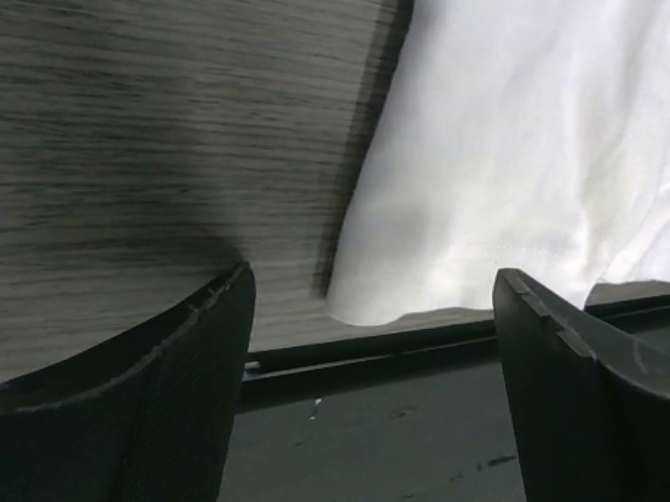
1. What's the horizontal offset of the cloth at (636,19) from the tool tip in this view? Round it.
8 centimeters right.
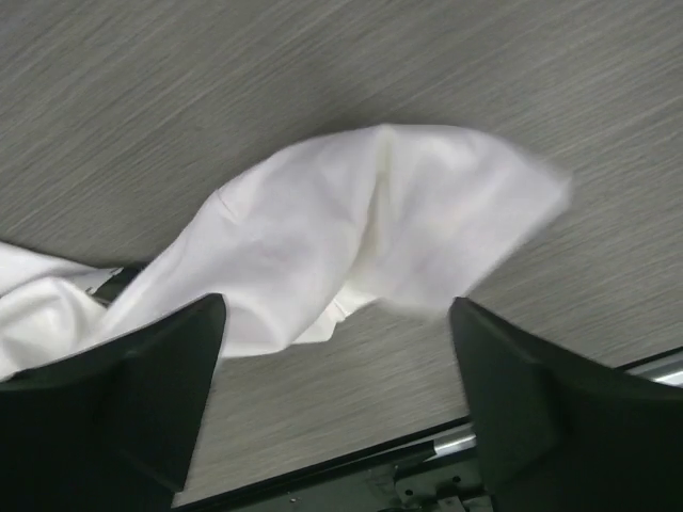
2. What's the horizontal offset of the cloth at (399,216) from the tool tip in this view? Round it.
4 centimeters right.
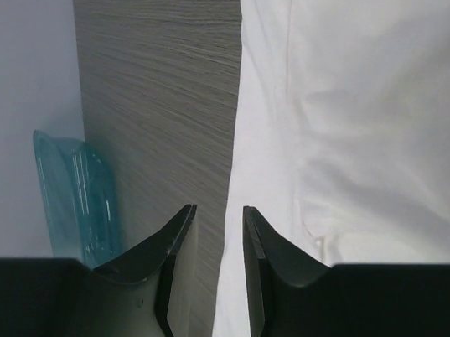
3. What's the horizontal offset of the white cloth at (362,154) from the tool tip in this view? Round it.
9 centimeters right.
